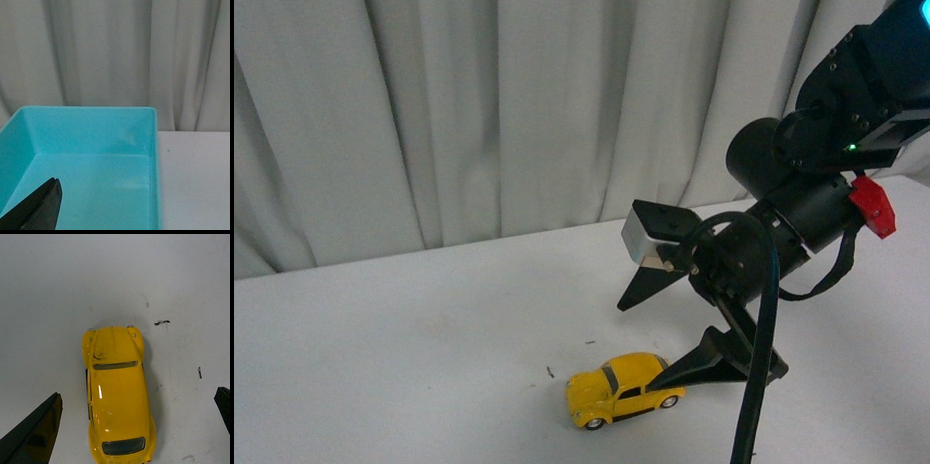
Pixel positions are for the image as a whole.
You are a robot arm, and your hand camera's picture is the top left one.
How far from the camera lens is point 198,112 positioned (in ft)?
1.864

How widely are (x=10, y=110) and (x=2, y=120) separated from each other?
0.031 meters

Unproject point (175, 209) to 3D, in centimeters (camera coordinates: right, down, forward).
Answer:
(9.4, 14.6, 40.8)

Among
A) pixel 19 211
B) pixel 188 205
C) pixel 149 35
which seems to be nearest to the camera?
pixel 19 211

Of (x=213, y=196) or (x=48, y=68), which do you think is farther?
(x=48, y=68)

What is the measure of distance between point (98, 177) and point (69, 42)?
0.824 ft

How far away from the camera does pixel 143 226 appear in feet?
1.255

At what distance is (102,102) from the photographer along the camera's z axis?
0.565 metres

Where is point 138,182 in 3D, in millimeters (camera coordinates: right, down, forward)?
(41, 115, 460)

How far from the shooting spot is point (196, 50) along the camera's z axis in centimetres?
49.0

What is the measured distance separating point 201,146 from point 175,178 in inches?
4.52

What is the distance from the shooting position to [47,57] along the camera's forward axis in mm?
520

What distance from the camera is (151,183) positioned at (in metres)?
0.446

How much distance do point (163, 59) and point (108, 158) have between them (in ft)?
0.693

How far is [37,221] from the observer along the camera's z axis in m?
0.083

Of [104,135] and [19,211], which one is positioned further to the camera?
[104,135]

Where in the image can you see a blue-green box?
(87, 121)

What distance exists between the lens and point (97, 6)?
46.4 centimetres
